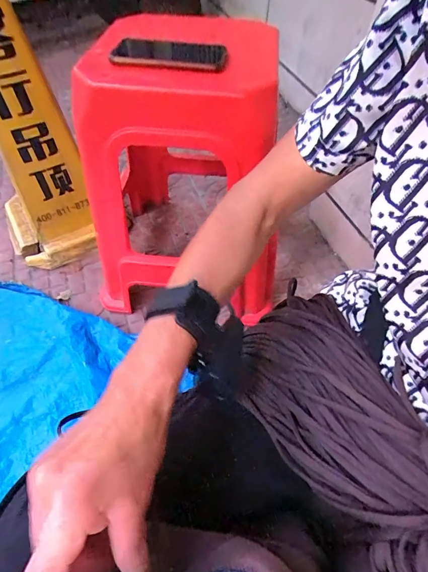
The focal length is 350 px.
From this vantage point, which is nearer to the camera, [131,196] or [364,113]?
[364,113]

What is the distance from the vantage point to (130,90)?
477 mm

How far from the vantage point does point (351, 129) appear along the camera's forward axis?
23.4 centimetres

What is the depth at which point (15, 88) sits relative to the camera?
0.639 m

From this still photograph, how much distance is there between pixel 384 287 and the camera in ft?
0.792

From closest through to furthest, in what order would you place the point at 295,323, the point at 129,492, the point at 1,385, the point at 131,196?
the point at 129,492 → the point at 295,323 → the point at 1,385 → the point at 131,196

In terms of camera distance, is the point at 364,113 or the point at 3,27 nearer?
the point at 364,113

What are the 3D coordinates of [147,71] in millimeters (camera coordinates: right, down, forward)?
(-95, -308, 499)

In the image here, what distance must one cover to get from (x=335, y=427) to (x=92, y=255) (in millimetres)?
775

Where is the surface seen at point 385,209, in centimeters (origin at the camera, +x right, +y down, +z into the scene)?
(11.2, -5.0, 22.5)

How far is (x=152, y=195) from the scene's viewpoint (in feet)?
3.244

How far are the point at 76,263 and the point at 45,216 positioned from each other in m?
0.130

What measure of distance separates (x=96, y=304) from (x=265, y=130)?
0.540 m

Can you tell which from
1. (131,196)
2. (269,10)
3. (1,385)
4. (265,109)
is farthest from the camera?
(269,10)

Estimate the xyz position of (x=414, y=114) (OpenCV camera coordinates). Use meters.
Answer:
(0.114, -0.097, 0.197)

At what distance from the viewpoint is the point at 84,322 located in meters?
0.724

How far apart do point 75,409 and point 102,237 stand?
1.085ft

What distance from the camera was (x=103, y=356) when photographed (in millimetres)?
708

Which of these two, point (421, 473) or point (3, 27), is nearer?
point (421, 473)

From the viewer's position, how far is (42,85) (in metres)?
0.651

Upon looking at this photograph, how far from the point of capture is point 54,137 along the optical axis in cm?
71.5

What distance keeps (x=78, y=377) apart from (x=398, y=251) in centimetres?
61.9

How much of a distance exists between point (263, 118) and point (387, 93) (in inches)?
13.10
